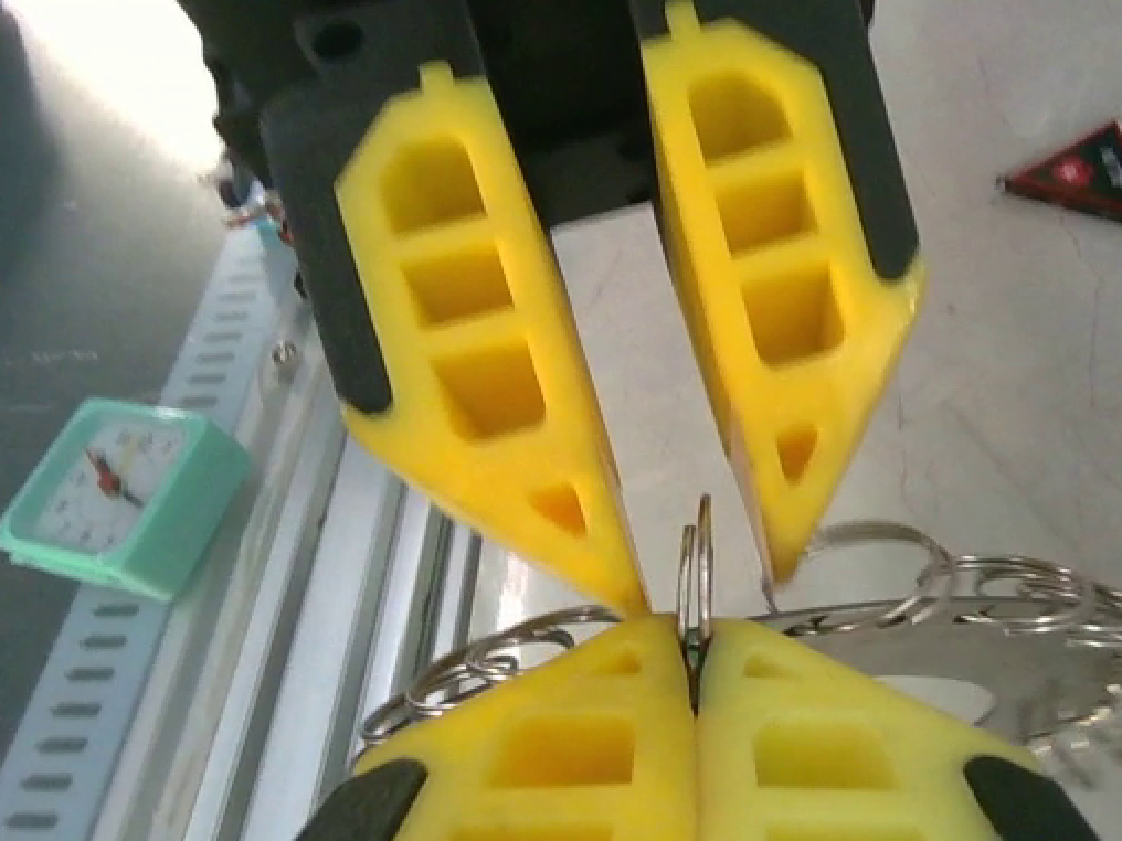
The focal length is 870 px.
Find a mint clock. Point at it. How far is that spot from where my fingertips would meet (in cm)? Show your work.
Where the fingertips would meet: at (694, 670), depth ≈ 9.3 cm
Mint clock: at (124, 504), depth ≈ 30.0 cm
Forward = object depth - fingertip depth = 30.0 - 9.3 = 20.7 cm
Right of the fingertips ≈ -19.6 cm
Down from the fingertips ≈ 2.1 cm
Straight-line distance = √(forward² + right² + down²) = √(20.7² + (-19.6)² + 2.1²) = 28.6 cm
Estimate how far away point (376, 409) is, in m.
0.094
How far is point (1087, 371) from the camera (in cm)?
31.4
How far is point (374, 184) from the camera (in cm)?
9.7
